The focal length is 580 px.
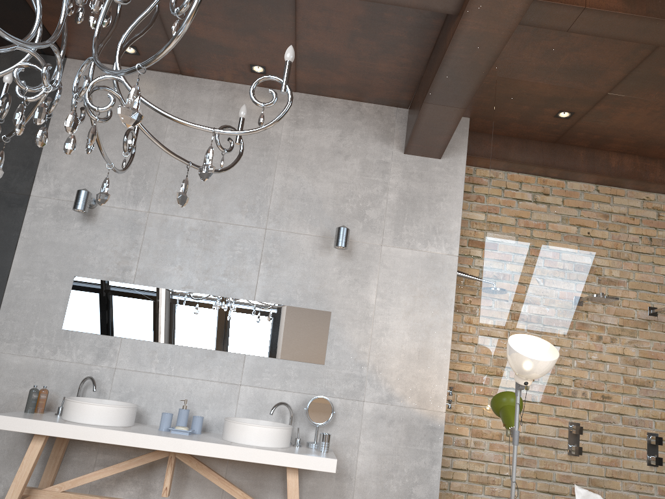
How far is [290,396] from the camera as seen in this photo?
3992mm

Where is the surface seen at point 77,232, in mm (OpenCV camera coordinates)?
(-1841, -124, 4160)

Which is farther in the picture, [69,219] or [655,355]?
[69,219]

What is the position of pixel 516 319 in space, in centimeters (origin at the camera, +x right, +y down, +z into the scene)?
(114, 44, 356)

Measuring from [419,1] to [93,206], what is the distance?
268 cm

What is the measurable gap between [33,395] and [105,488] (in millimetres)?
779

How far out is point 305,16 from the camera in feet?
11.7

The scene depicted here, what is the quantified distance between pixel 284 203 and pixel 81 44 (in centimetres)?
189

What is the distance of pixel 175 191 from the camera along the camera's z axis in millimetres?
4273

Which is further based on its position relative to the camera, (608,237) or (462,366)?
(462,366)

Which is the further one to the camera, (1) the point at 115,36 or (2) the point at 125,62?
(2) the point at 125,62

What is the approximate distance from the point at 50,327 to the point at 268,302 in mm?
1511

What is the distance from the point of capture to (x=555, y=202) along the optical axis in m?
3.76

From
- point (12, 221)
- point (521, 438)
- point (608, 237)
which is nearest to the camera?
point (521, 438)

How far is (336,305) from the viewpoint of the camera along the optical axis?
415 cm

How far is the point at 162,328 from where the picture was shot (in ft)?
13.2

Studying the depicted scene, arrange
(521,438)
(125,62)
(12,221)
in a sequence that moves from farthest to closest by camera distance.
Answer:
1. (125,62)
2. (12,221)
3. (521,438)

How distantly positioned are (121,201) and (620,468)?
12.3 ft

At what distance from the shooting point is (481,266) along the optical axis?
4.73m

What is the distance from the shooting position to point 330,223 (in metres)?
4.29

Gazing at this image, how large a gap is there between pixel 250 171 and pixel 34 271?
5.54ft

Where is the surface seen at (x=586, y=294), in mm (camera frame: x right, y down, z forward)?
(1597, 284, 3627)

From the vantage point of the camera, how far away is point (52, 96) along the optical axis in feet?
14.2
